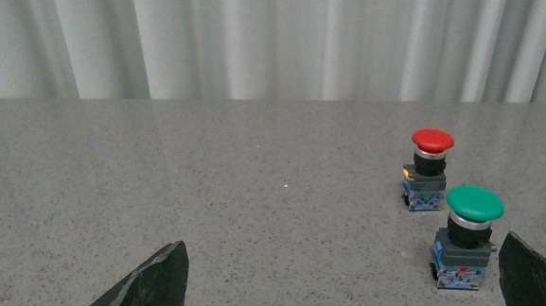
Should a centred tool travel towards or away from the left side of the frame to grab the red-capped button @ column 431, row 141?
Away from.
Which side of the image centre has room free of the red-capped button @ column 431, row 141, left or right?
Left.
